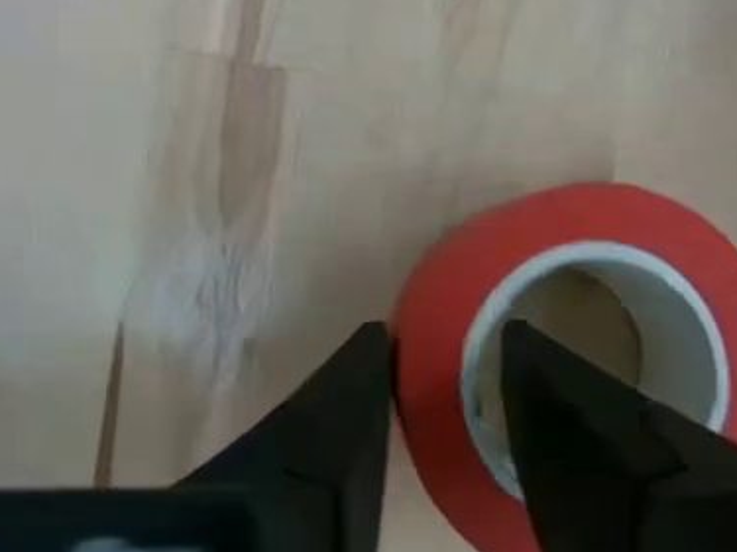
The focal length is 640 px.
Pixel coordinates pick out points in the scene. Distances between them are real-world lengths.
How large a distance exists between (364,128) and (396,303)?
3.3 cm

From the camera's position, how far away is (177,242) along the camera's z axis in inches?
4.63

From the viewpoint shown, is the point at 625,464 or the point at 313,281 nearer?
the point at 625,464

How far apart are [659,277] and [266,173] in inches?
2.79

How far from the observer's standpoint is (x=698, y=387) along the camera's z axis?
10.6cm

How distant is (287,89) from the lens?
0.120 metres

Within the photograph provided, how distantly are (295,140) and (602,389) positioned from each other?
0.232 ft

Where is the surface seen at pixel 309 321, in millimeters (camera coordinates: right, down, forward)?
(-11, 8, 119)

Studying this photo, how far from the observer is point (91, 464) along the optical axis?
11.6 centimetres

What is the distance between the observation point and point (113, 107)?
0.385ft

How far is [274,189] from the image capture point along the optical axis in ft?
0.390

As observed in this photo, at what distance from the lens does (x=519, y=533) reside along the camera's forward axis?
9.8 cm

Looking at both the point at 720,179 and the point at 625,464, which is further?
the point at 720,179

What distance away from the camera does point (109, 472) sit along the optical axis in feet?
0.381

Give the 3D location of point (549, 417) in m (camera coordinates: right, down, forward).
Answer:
(0.023, 0.018, 0.082)

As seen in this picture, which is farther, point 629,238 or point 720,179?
point 720,179

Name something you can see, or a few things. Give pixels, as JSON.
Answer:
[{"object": "red tape roll", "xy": [606, 360]}]

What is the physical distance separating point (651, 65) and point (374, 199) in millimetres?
63
